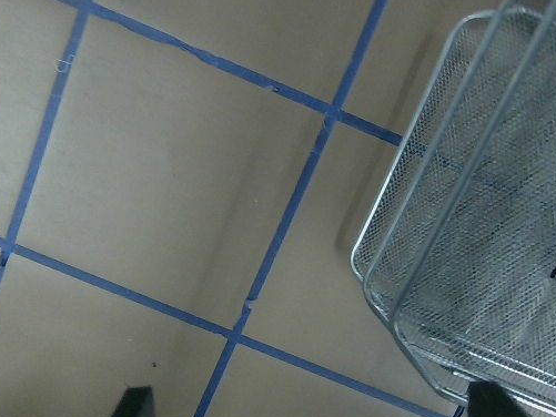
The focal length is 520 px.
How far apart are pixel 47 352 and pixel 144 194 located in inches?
7.71

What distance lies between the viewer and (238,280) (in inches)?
19.71

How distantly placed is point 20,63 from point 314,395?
16.67 inches

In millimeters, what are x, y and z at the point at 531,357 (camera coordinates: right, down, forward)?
(240, 142, 492)

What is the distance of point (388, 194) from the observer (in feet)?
1.53

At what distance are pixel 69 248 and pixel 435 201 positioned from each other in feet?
1.14

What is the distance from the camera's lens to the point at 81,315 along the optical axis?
0.51 meters

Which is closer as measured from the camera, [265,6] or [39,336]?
[265,6]

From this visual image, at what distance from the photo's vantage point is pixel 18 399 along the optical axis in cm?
53.1

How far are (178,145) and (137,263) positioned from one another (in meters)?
0.12

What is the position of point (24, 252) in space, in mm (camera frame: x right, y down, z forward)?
(-246, 43, 498)

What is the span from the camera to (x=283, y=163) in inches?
18.77

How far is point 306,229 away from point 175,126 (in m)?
0.15

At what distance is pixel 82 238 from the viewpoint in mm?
494

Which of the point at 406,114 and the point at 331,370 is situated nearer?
the point at 406,114

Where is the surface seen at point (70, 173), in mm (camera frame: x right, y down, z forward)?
(-194, -33, 481)

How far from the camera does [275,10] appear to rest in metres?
0.45

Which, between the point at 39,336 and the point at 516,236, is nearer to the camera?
the point at 516,236

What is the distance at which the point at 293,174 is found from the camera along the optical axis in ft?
1.57

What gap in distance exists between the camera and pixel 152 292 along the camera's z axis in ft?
1.66

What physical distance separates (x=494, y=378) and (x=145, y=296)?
1.134 feet
